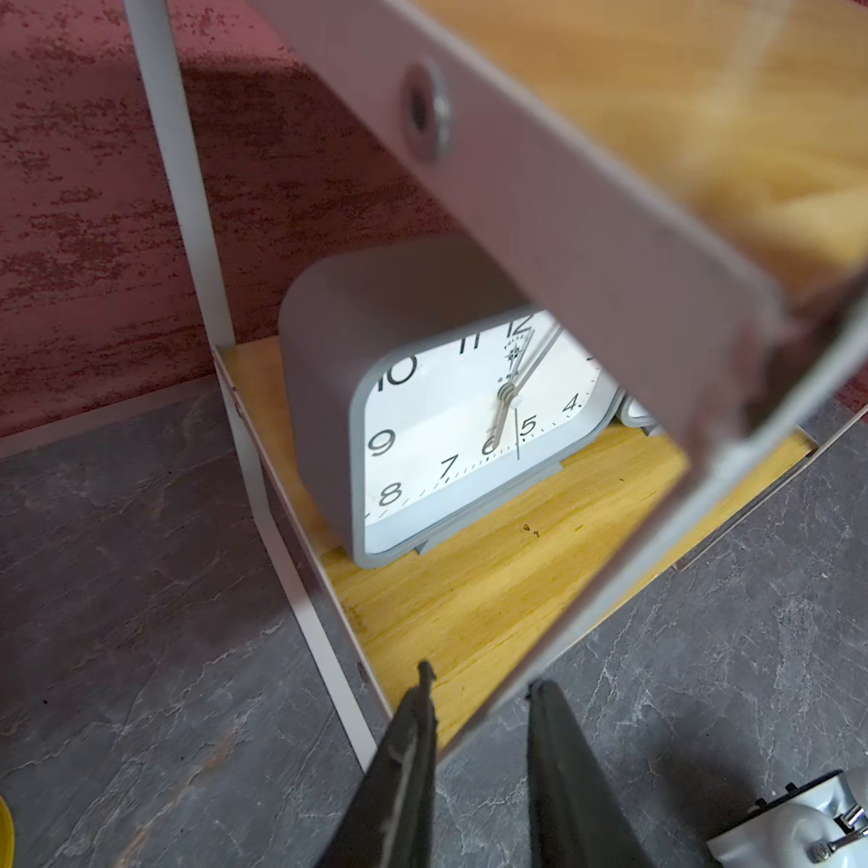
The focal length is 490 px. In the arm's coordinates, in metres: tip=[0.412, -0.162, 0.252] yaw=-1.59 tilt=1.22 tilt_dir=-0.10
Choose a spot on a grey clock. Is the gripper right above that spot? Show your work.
Grey clock: pixel (445, 393)
Where the gripper would land: (388, 834)
Offset right in the image ≈ -0.010 m (measured in the arm's xy plane; from this camera angle, the point appears right of the landing spot)
Offset up in the image ≈ 0.091 m
Image right, in the arm's axes = (cos(yaw), sin(yaw)) = (cos(-1.59), sin(-1.59)) = (-0.019, -1.000)
Image up, in the arm's axes = (-sin(yaw), cos(yaw)) = (1.000, -0.019)
Move = offset right × image right + offset up × image up = -0.010 × (-0.019, -1.000) + 0.091 × (1.000, -0.019) = (0.091, 0.008) m
Goal = tip + move = (0.412, -0.162) + (0.091, 0.008) = (0.503, -0.154) m
Distance to move = √(0.091² + 0.008²) = 0.091 m
Lined up (within 0.02 m)? 0.091 ≥ 0.02, so no
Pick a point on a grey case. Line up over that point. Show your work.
Grey case: pixel (373, 305)
Where the gripper would land: (388, 834)
Offset right in the image ≈ -0.035 m
Offset up in the image ≈ 0.091 m
Image right, in the arm's axes = (cos(yaw), sin(yaw)) = (cos(-1.59), sin(-1.59)) = (-0.019, -1.000)
Image up, in the arm's axes = (-sin(yaw), cos(yaw)) = (1.000, -0.019)
Move = offset right × image right + offset up × image up = -0.035 × (-0.019, -1.000) + 0.091 × (1.000, -0.019) = (0.092, 0.033) m
Goal = tip + move = (0.412, -0.162) + (0.092, 0.033) = (0.504, -0.129) m
Distance to move = √(0.092² + 0.033²) = 0.098 m
Lined up already (within 0.02 m)? 0.098 ≥ 0.02, so no
